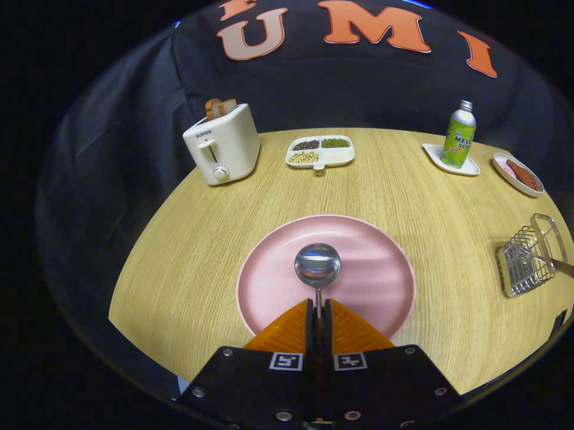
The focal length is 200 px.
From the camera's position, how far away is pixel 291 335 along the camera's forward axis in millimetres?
88

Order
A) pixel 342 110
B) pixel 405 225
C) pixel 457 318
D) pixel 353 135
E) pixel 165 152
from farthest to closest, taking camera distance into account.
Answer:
pixel 165 152, pixel 342 110, pixel 353 135, pixel 405 225, pixel 457 318

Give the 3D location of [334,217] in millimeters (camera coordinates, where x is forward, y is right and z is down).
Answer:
(267, 66, 4)

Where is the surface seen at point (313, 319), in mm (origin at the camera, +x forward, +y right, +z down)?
(106, 14, 76)

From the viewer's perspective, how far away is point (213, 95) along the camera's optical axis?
0.66 m

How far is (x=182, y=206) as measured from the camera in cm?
44.1

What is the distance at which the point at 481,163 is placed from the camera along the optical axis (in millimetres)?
320

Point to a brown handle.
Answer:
[567,270]

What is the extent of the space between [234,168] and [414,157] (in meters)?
0.43

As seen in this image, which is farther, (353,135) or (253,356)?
(353,135)

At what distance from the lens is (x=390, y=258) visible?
0.698 ft

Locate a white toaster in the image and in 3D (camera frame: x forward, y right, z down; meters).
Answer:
[222,149], at (0.371, -0.137, -0.154)

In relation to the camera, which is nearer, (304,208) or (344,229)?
(344,229)

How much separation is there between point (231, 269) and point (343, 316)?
0.21m

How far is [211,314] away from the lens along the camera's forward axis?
0.22m

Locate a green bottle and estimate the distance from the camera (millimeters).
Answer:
(459, 135), 254 millimeters

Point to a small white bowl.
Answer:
(519, 174)

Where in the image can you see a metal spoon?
(317, 264)

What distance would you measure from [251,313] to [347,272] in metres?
0.13

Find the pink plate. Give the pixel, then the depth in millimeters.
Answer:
[374,280], 204 millimeters

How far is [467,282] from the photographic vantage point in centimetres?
15.7

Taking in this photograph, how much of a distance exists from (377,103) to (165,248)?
2.564ft

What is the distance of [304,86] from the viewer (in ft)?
1.83
